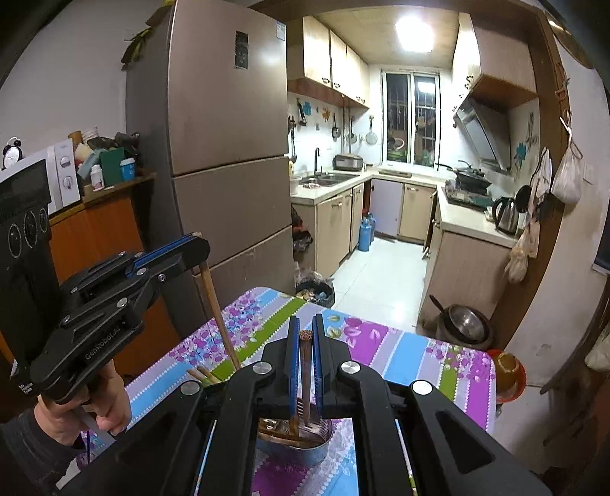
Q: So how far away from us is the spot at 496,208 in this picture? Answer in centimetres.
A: The depth is 101.9 centimetres.
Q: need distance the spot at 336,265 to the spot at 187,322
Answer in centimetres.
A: My estimate is 138.9 centimetres.
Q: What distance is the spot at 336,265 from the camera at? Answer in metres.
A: 2.074 metres, roughly.
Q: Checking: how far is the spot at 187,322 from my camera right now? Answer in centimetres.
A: Roughly 99.8 centimetres from the viewpoint.
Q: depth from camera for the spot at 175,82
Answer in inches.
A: The camera is 18.3 inches from the spot at 175,82.
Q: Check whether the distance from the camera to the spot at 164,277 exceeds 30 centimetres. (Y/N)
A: N
